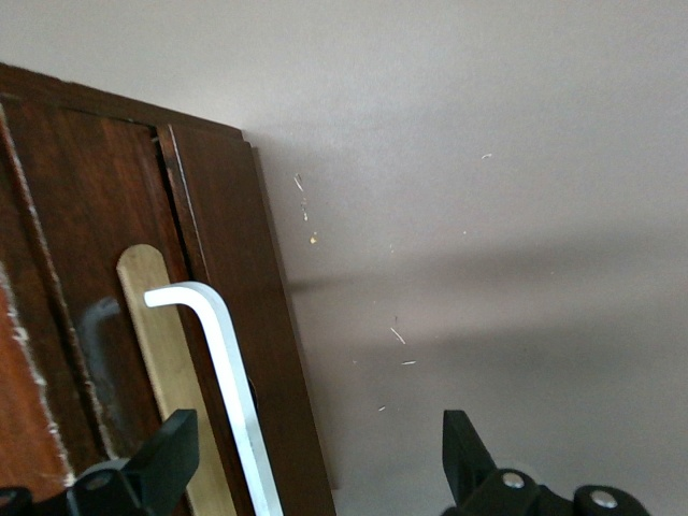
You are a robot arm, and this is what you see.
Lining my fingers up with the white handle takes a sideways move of 54 mm left.
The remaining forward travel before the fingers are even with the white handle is 16 mm.
